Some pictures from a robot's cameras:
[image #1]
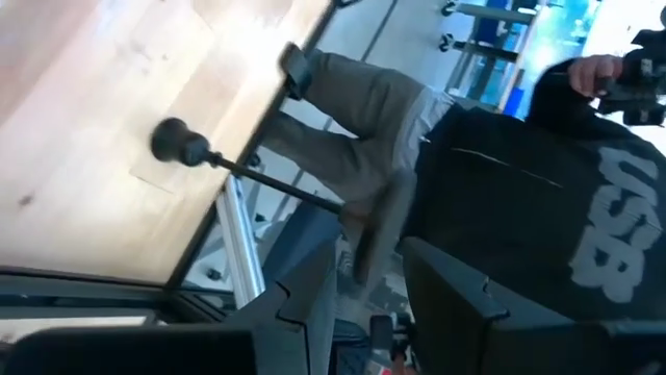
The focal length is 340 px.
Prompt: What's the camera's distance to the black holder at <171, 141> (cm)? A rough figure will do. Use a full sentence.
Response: Relative to the camera, the black holder at <171, 141> sits at a depth of 22 cm.

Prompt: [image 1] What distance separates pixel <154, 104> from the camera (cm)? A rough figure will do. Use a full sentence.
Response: Measured from the camera, pixel <154, 104> is 21 cm away.

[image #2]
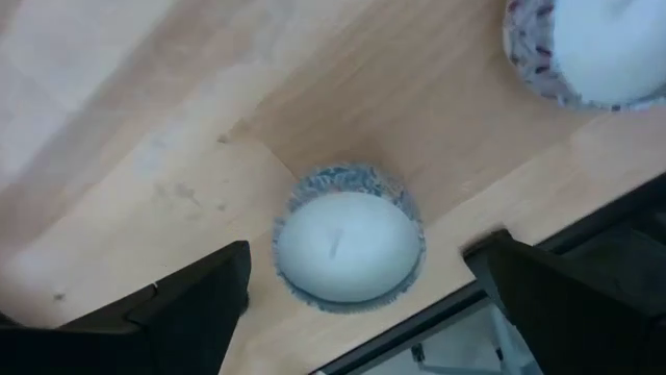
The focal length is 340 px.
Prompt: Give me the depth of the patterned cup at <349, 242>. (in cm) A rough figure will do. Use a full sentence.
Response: The distance between the camera and the patterned cup at <349, 242> comes out to 13 cm.

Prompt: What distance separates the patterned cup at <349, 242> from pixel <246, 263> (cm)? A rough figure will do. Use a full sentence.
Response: A string stretched from the patterned cup at <349, 242> to pixel <246, 263> would measure 4 cm.

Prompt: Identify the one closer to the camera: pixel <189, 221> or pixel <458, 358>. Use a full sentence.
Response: Comparing how far pixel <189, 221> and pixel <458, 358> are from the camera, the nearer is pixel <189, 221>.

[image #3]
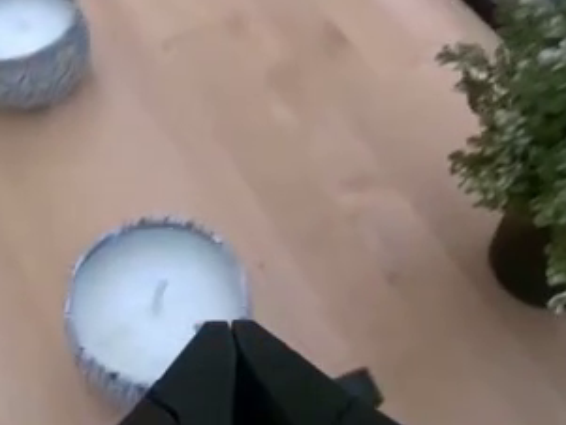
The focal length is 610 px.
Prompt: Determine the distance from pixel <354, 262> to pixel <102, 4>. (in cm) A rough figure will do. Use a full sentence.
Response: A straight line from pixel <354, 262> to pixel <102, 4> would be 22 cm long.

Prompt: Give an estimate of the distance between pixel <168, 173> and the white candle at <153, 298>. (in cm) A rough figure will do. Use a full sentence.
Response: Measured in 3D, the distance from pixel <168, 173> to the white candle at <153, 298> is 8 cm.

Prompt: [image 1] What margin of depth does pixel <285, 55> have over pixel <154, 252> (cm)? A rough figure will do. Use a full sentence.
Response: Pixel <285, 55> is more remote from the camera than pixel <154, 252> by 5 cm.

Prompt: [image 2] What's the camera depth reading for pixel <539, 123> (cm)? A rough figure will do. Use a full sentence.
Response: The z-distance from the camera to pixel <539, 123> is 14 cm.

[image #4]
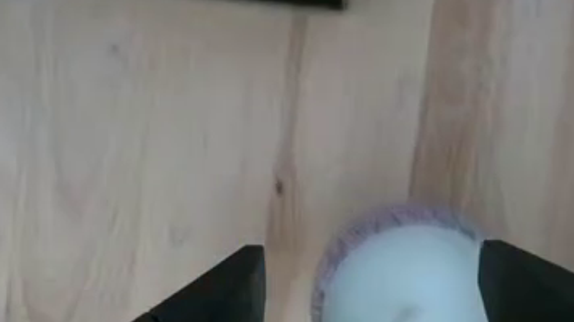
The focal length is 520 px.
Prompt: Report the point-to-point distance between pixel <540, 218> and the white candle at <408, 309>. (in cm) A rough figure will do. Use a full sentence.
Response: Pixel <540, 218> and the white candle at <408, 309> are 6 cm apart.

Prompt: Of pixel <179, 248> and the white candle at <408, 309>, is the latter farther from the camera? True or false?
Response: False

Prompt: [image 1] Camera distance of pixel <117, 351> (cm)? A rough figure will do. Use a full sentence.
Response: Along the camera's viewing axis, pixel <117, 351> is 4 cm out.

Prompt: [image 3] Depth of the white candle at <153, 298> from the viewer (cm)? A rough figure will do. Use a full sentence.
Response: The range from the camera to the white candle at <153, 298> is 19 cm.

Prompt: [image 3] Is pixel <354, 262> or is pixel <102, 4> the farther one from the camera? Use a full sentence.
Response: In terms of distance to the camera, between pixel <354, 262> and pixel <102, 4> the larger belongs to pixel <354, 262>.

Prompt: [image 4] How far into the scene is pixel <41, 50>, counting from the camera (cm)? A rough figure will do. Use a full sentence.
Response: Seen from the camera, pixel <41, 50> lies at a depth of 19 cm.

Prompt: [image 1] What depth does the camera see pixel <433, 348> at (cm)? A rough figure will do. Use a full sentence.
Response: The distance between the camera and pixel <433, 348> comes out to 8 cm.

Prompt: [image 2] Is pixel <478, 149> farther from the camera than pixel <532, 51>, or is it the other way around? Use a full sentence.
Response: Comparing pixel <478, 149> with pixel <532, 51>, the object at greater depth is pixel <478, 149>.

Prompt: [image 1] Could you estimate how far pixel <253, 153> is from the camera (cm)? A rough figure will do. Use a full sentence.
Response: Pixel <253, 153> sits 33 cm from the camera.

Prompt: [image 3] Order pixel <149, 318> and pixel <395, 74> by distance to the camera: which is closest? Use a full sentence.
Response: When pixel <149, 318> and pixel <395, 74> are compared by distance to the camera, the closer is pixel <149, 318>.

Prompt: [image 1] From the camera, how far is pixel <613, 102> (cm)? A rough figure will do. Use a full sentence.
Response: Along the camera's viewing axis, pixel <613, 102> is 55 cm out.

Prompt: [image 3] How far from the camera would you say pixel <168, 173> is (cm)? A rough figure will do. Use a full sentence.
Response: The distance between the camera and pixel <168, 173> comes out to 25 cm.

